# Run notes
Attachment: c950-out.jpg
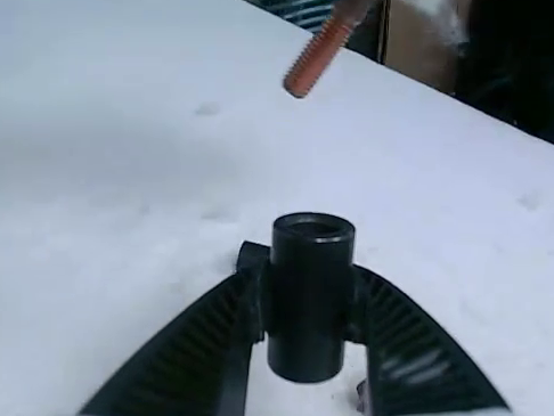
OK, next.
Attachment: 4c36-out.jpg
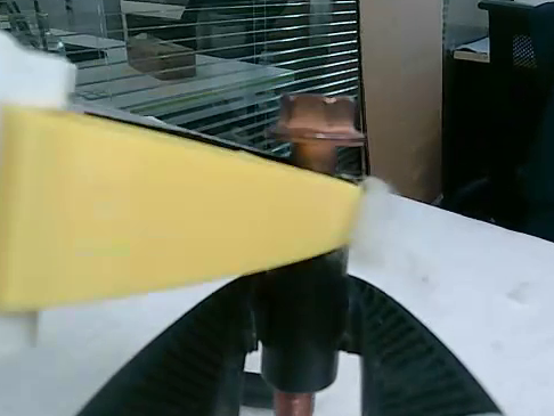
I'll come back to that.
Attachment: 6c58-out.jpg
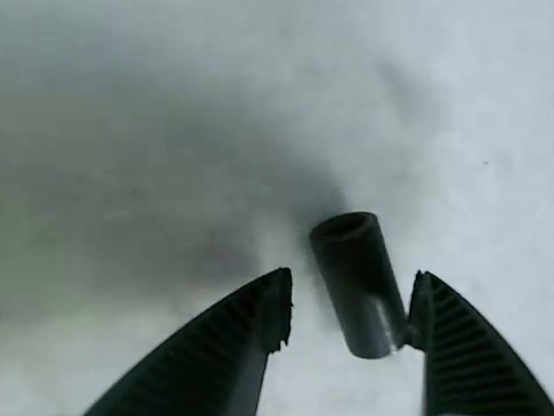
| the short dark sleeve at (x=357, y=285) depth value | 11.6 cm |
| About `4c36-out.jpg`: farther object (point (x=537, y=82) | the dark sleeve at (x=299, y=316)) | Point (x=537, y=82) |
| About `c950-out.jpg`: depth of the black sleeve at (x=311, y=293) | 12.1 cm |
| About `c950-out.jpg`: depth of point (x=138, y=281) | 26.0 cm |
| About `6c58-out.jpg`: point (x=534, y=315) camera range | 16.4 cm |
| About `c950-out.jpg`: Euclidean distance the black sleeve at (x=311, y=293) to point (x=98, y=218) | 20.1 cm |
